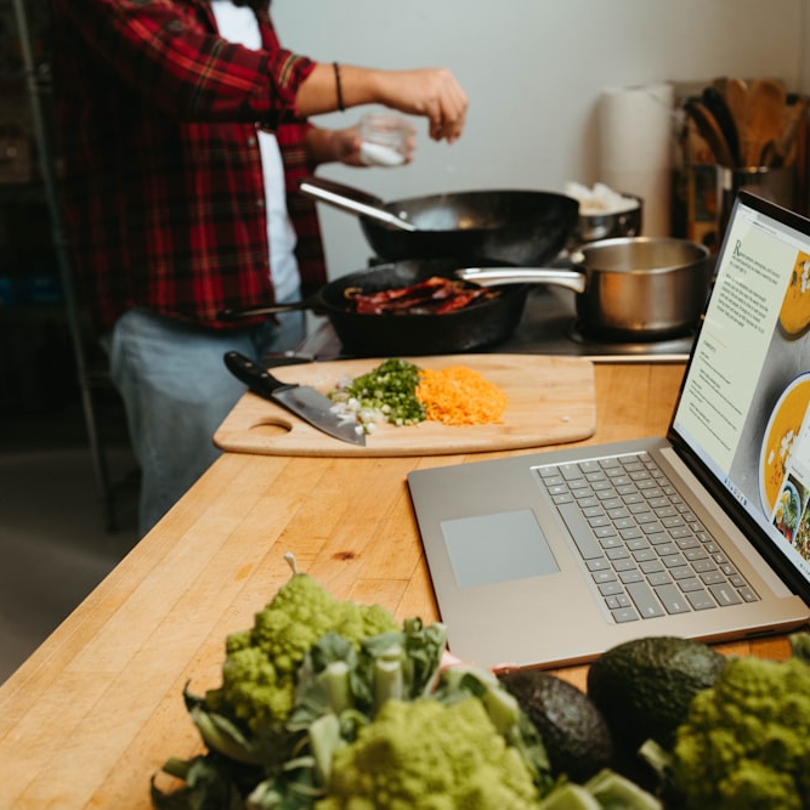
Q1. Please verify whether the lens is less than 1 metre from pixel column 647, row 350.
A1. no

Q2. Tell me which of the laptop keyboard and pixel column 641, row 335 sits nearer to the lens.
A2. the laptop keyboard

Q3. How far is it from pixel column 284, row 656 over to the laptop keyboard seen at column 640, row 538 (m)? Round it.
A3. roughly 0.4 metres

Q4. Estimate how far from the lens pixel column 284, row 656 is. In m, please. Round it.
A4. roughly 1.0 metres

